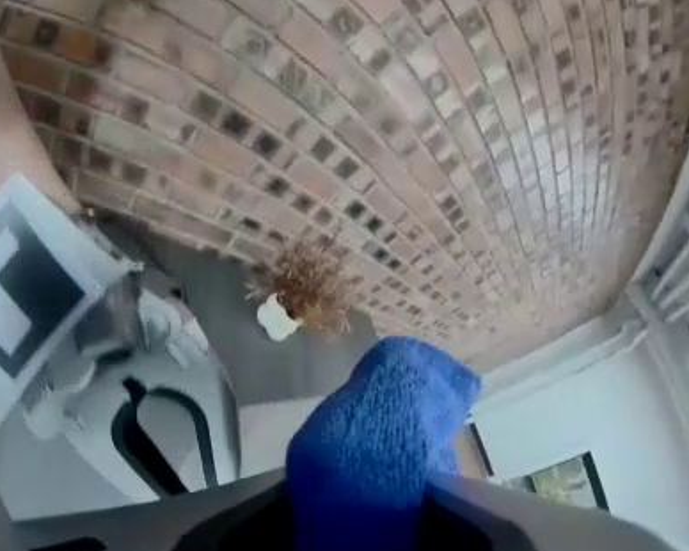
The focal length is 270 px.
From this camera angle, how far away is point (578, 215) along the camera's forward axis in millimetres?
897

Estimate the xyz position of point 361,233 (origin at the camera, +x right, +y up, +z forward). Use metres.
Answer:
(0.046, 0.117, 0.749)

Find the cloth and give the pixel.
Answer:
(377, 432)

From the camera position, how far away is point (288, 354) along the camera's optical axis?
2.089 feet

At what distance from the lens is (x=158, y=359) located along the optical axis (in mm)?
122

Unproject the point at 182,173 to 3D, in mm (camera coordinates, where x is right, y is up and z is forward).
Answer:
(-320, 215, 491)

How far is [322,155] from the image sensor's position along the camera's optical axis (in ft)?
1.815

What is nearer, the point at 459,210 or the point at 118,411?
the point at 118,411

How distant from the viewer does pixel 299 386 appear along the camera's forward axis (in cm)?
59.4

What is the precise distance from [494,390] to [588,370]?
120.5 cm

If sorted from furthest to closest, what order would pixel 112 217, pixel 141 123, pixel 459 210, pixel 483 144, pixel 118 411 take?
pixel 459 210
pixel 483 144
pixel 112 217
pixel 141 123
pixel 118 411

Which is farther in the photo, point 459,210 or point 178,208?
point 459,210

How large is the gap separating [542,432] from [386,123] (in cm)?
363.9

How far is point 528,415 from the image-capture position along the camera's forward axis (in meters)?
2.568

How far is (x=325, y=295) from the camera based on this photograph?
554mm

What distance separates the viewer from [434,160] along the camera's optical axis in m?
0.619

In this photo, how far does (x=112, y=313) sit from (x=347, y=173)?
568mm

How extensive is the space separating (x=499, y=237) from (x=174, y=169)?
99.1 centimetres
